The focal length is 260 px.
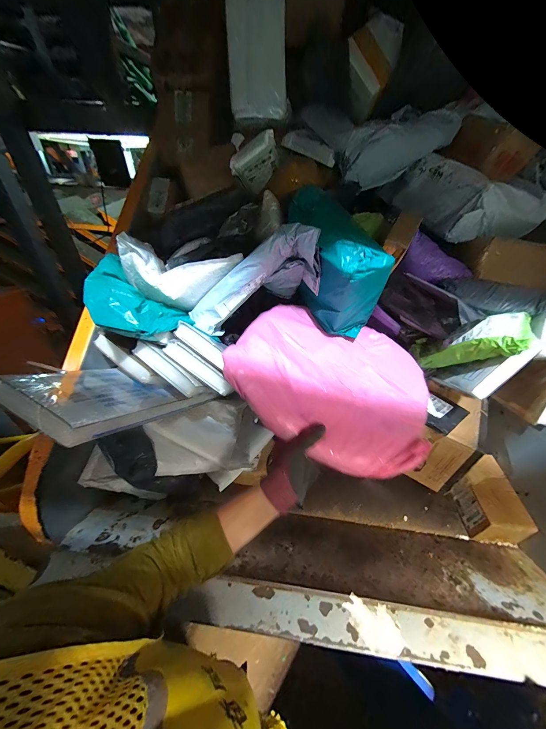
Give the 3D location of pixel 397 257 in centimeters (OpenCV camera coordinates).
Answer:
(23.7, -19.9, 51.3)

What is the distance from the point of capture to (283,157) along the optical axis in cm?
64.0

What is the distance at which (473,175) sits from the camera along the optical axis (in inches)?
20.12

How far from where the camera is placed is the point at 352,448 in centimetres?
39.3

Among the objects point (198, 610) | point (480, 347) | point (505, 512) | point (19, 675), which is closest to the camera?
point (19, 675)

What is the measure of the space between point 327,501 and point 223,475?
0.276 m

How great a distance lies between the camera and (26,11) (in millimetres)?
982

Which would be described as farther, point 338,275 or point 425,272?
point 425,272

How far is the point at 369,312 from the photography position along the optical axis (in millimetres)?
568

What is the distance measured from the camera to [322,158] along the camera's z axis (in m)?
0.596

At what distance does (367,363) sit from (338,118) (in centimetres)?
64.1

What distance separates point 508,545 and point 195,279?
928 mm

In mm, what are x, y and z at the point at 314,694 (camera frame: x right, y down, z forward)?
(138, 1108, 818)

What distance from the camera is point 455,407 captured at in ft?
2.086

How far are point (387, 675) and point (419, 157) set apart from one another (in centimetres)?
142.6

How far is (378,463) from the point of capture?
38.8 cm

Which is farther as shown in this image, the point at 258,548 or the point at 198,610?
the point at 258,548

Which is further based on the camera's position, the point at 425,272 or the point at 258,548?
the point at 425,272

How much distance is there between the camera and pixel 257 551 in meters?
0.507

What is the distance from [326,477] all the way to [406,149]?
75.4 centimetres

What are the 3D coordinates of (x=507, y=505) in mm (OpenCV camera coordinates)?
(543, 332, 598)

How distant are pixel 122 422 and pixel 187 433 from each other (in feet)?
0.545

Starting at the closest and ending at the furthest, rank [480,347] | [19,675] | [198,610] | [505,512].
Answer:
[19,675], [198,610], [480,347], [505,512]
